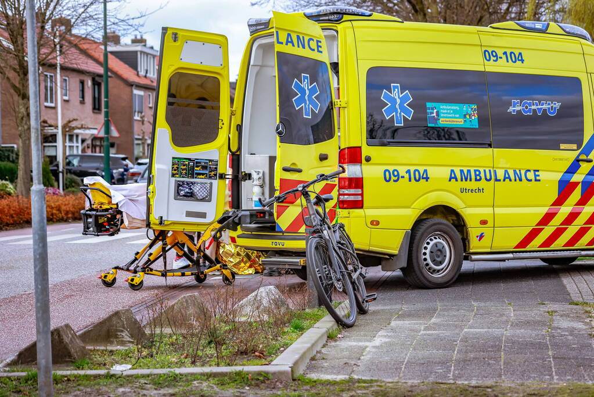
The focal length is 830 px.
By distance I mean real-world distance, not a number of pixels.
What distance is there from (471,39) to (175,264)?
4749 millimetres

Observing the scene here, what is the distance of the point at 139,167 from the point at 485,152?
34.9 meters

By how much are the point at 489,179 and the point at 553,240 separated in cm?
126

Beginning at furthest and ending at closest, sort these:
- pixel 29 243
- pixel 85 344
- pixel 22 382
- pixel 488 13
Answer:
pixel 488 13
pixel 29 243
pixel 85 344
pixel 22 382

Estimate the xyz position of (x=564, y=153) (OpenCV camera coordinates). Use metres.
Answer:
(3.23, -0.54, 10.08)

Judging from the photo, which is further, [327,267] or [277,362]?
[327,267]

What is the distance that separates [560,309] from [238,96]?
13.7 feet

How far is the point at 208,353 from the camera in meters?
5.67

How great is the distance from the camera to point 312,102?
8648 millimetres

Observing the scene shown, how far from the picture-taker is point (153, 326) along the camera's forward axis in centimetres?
620

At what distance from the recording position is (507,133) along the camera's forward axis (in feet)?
31.8

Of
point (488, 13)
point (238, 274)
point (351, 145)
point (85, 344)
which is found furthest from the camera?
point (488, 13)

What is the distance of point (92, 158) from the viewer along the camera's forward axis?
132 ft

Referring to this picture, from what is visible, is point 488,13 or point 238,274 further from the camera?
point 488,13

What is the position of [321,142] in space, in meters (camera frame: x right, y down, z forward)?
(0.25, -0.59, 8.69)

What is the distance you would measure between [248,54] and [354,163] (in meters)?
1.73

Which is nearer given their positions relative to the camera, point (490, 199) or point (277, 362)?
point (277, 362)

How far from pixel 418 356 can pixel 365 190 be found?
11.3ft

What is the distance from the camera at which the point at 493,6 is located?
2638 cm

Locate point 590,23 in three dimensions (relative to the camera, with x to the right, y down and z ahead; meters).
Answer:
(5.78, -3.44, 16.42)

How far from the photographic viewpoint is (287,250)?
8758 millimetres

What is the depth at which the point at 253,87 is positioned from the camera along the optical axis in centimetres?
943

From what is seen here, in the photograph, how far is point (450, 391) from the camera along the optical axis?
4703mm
